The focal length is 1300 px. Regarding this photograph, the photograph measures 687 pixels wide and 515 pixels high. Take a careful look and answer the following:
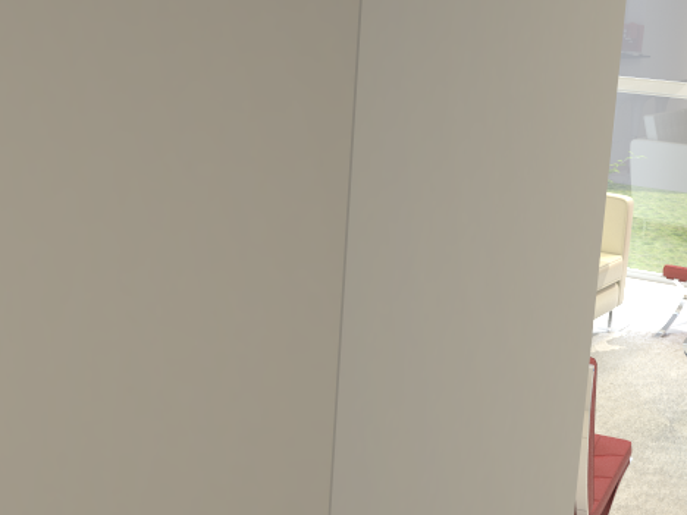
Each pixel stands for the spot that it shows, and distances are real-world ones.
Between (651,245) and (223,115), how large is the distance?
7145 mm

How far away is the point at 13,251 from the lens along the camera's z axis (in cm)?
160

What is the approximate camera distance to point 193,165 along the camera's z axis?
56.6 inches

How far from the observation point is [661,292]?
26.0 feet

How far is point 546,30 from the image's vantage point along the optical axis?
173cm

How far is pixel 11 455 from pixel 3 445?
16mm

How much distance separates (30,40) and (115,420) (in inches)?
18.0

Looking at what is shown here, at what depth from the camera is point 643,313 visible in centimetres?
738

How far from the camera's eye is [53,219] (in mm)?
1555

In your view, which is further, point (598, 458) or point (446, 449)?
point (598, 458)

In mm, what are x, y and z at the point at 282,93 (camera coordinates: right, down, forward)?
(-63, -172, 1365)

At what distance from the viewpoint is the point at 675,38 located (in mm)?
7955

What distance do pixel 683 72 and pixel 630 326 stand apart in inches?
72.9

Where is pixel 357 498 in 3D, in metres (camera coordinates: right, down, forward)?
(0.02, 0.27, 1.46)

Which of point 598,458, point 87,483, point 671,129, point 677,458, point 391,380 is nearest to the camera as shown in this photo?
point 391,380

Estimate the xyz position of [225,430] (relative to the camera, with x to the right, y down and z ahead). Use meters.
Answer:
(-0.13, 0.19, 1.47)

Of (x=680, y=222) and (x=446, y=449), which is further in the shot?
(x=680, y=222)

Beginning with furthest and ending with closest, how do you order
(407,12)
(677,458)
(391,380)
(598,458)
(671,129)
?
(671,129)
(677,458)
(598,458)
(391,380)
(407,12)

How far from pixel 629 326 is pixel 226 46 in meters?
5.95

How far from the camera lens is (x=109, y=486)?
1573mm

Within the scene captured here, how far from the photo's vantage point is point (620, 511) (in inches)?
176

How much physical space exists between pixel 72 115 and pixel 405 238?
411 millimetres

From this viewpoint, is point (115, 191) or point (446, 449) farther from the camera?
point (446, 449)
